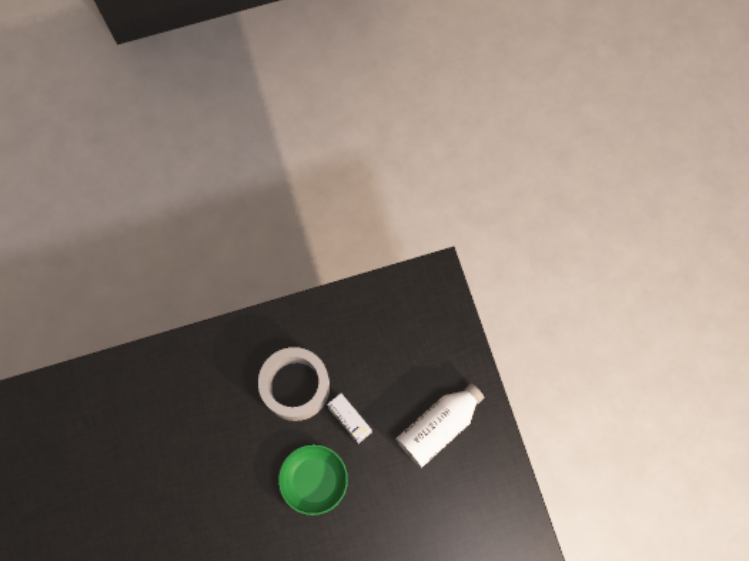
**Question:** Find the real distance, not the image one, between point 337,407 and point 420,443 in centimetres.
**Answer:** 13.1

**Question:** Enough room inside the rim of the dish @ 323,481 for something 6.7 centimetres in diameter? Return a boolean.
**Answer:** true

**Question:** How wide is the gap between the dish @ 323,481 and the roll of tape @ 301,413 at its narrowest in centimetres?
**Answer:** 4.2

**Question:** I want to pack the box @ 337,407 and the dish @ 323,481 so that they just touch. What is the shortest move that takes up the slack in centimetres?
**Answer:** 3.4

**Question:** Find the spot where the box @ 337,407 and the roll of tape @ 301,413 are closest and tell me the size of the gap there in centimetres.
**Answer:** 0.9

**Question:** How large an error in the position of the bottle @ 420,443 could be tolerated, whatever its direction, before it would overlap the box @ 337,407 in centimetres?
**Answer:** 3.8

